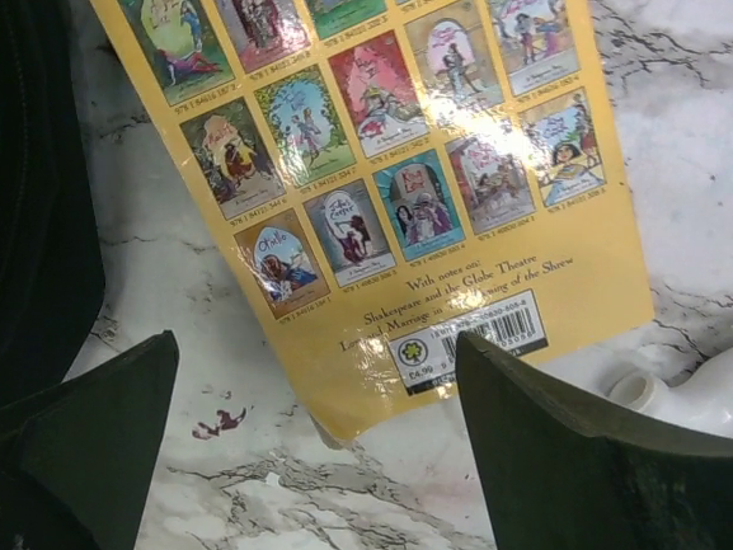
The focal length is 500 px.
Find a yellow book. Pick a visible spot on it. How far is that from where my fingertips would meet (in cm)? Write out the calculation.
Where the fingertips would meet: at (313, 346), depth ≈ 14.9 cm
Yellow book: at (393, 144), depth ≈ 15.1 cm
Ahead = object depth - fingertip depth = 15.1 - 14.9 = 0.2 cm
Right of the fingertips ≈ 2.4 cm
Down from the fingertips ≈ -6.1 cm
Total distance = √(ahead² + right² + down²) = √(0.2² + 2.4² + (-6.1)²) = 6.6 cm
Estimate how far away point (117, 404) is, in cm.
10.9
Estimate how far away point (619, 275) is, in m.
0.167
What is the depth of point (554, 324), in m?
0.174
